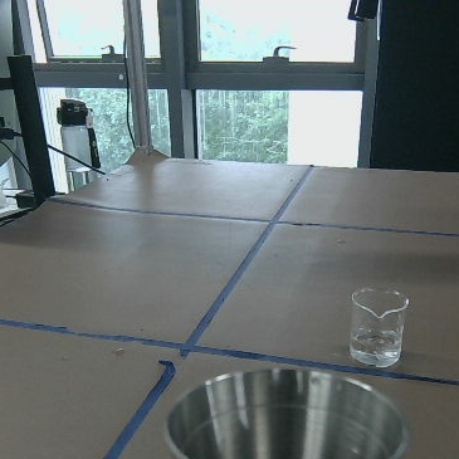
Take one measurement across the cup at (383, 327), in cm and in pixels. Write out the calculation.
True size: about 4.5 cm
Edge pixels: (351, 324), (402, 330)
Size in the image = sqrt((402 - 351)^2 + (330 - 324)^2) = 51 px
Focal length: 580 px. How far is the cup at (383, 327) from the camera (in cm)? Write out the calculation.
Distance = focal length * true size / size in the image = 580 * 4.5 / 51 = 51.2 cm
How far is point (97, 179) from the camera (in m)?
1.166
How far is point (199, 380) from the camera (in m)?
0.513
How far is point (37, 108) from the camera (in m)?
1.042
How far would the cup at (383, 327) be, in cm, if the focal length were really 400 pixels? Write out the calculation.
Distance = focal length * true size / size in the image = 400 * 4.5 / 51 = 35.3 cm
